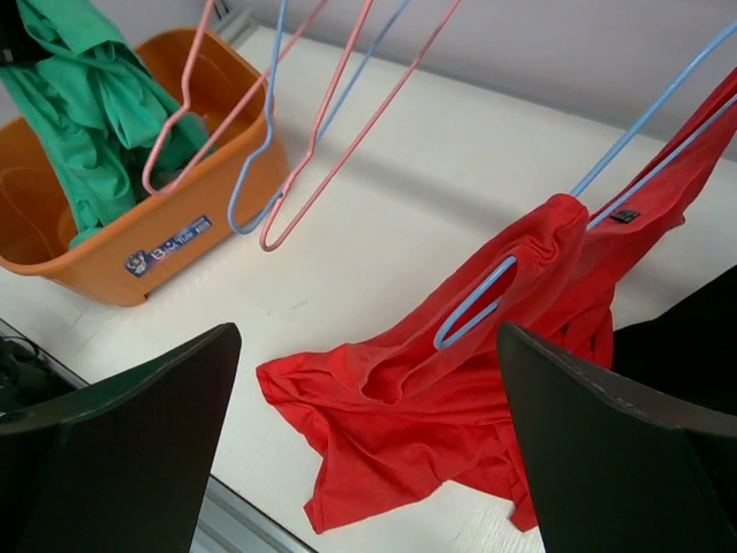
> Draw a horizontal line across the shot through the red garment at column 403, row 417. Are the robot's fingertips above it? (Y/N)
Y
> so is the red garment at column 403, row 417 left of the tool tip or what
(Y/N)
N
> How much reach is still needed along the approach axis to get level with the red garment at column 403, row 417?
0.128 metres
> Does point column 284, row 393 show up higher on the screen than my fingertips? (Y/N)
N
